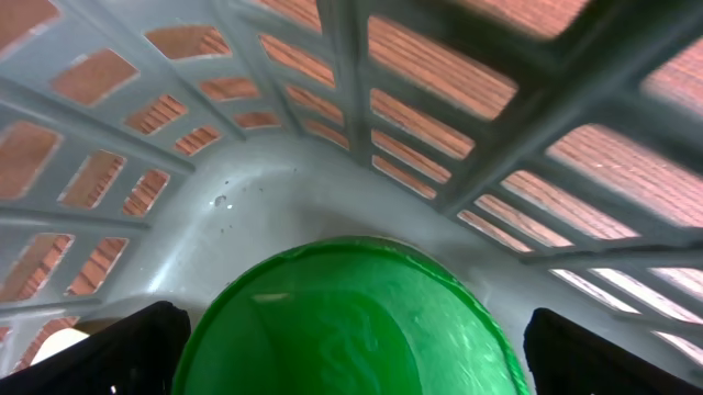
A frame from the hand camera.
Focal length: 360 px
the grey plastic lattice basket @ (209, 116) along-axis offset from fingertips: 2.5 in
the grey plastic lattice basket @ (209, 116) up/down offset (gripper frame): 1.6 in up
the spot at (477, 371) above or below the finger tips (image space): below
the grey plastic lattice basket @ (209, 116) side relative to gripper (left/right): left
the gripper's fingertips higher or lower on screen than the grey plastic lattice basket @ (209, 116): lower
